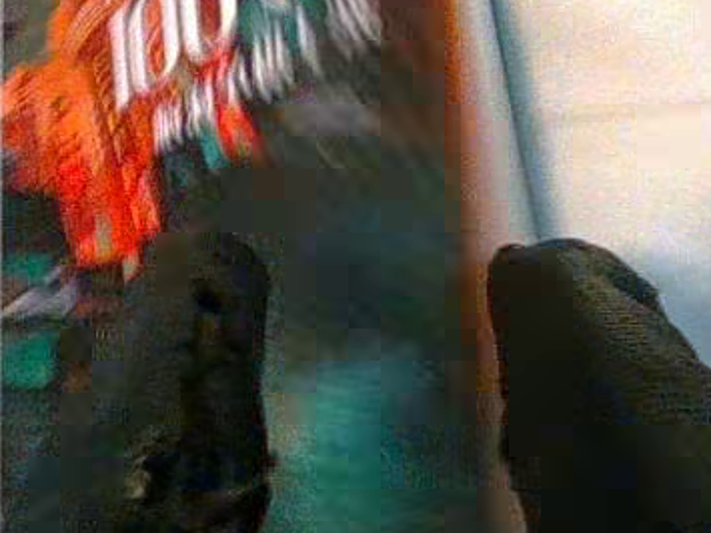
What's the spatial distance between the spot at pixel <189, 167> and the spot at pixel <389, 477>, in cm? about 8.4 centimetres
What's the z-distance of the spot at pixel <189, 167> from the camera, in cm? about 17.7 centimetres
Where along the depth axis is the spot at pixel <465, 253>, counting from the camera, in cm? about 12.8 centimetres
Give an estimate of the distance between the spot at pixel <39, 223> and the spot at pixel <181, 481>. Use cm. about 16.7 centimetres
Given 4 centimetres, is the spot at pixel <181, 481> nearer the camera than that? Reply YES or NO. NO
what depth is the spot at pixel <39, 223> at
Use cm. about 21.2 centimetres
distance camera the spot at pixel <39, 21>
Use cm. about 22.1 centimetres
